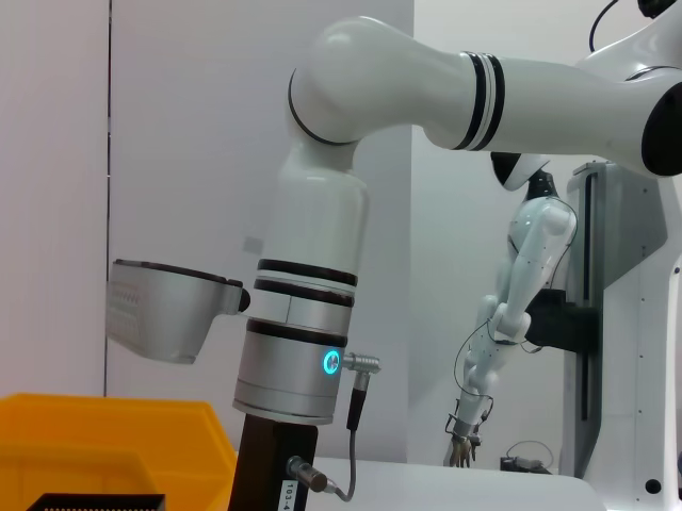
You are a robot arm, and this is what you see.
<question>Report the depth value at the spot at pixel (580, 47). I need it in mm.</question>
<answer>Looks like 2192 mm.</answer>
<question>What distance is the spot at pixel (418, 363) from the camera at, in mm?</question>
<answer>Looks like 2277 mm.</answer>
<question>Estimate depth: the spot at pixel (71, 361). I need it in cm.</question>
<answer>Estimated at 78.8 cm.</answer>
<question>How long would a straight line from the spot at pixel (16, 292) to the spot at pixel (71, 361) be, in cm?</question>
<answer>About 14.2 cm.</answer>
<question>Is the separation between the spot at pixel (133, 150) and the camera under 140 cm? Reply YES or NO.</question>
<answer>YES</answer>
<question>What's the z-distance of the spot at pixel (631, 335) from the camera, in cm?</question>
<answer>About 188.1 cm.</answer>
